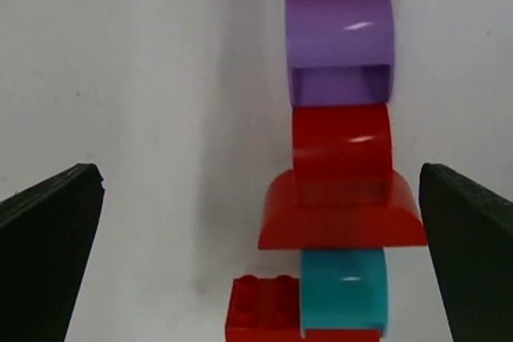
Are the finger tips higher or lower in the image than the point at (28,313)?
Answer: The finger tips are higher in the image.
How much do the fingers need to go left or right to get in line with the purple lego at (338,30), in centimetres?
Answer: About 2.4 centimetres to the right, I think.
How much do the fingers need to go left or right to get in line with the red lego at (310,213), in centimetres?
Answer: About 1.8 centimetres to the right, I think.
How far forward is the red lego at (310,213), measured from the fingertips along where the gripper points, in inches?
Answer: Roughly 0.5 inches ahead of the tips.
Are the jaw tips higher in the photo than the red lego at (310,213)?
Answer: Yes.
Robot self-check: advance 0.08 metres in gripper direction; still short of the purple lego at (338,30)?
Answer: no
